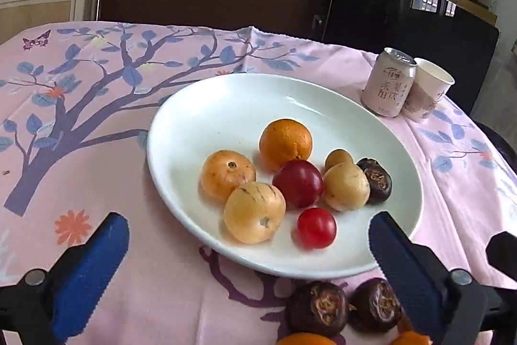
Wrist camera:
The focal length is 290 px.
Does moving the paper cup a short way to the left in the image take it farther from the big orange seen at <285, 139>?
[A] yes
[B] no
B
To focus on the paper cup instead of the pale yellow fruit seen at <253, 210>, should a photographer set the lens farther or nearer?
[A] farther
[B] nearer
A
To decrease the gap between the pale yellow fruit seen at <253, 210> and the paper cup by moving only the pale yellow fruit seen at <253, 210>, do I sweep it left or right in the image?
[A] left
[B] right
B
